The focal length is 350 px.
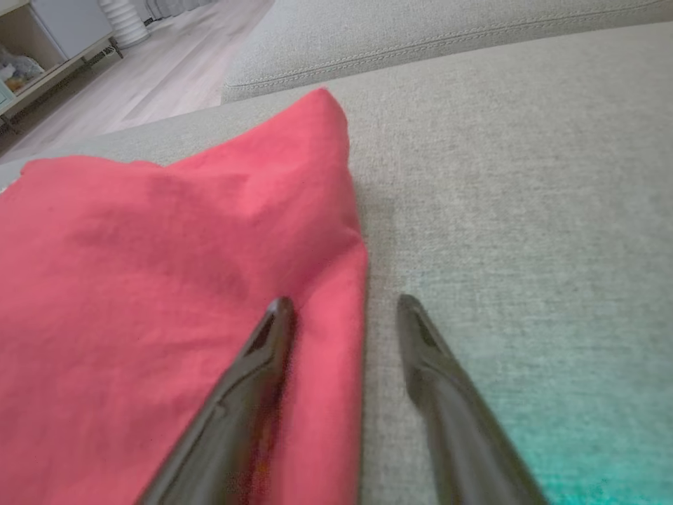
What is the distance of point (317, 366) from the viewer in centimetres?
8.6

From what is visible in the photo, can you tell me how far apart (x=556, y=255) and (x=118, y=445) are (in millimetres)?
124

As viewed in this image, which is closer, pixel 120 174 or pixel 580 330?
pixel 580 330

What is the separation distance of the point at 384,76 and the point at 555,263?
177 mm

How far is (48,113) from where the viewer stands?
2.056m

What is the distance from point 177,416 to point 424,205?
0.326 feet

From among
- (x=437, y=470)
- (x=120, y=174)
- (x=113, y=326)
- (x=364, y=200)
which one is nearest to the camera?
(x=437, y=470)

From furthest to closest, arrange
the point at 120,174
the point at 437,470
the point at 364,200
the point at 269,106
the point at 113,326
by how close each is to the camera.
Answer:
1. the point at 269,106
2. the point at 364,200
3. the point at 120,174
4. the point at 113,326
5. the point at 437,470

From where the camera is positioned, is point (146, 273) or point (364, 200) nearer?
point (146, 273)

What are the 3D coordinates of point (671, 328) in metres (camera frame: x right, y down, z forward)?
(0.079, 0.018, 0.077)

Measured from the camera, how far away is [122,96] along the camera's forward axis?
6.045ft

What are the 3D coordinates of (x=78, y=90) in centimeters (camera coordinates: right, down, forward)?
(-164.5, -103.4, 224.2)

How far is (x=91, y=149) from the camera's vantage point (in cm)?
28.4

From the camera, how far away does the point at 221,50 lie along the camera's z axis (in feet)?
6.357

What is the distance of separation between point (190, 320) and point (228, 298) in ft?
0.040

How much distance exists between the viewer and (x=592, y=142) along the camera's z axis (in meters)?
0.126

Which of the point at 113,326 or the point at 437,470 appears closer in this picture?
the point at 437,470

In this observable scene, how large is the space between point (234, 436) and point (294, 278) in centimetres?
4.8

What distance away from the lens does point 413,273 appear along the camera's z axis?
10.6 centimetres

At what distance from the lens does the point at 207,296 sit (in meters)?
0.099

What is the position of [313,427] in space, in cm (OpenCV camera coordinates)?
(-0.5, 4.0, 7.5)

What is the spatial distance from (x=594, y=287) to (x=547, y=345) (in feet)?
0.073

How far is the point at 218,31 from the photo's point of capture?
227.0cm
